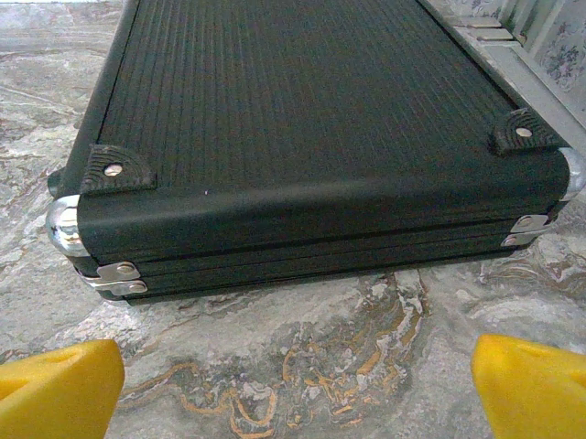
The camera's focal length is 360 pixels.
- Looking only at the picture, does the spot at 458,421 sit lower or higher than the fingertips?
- lower
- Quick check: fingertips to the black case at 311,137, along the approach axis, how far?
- approx. 0.077 m
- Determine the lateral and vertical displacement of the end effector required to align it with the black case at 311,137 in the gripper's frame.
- 0.006 m to the right / 0.040 m up
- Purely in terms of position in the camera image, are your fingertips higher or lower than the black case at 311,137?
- lower
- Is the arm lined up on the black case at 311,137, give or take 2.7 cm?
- no
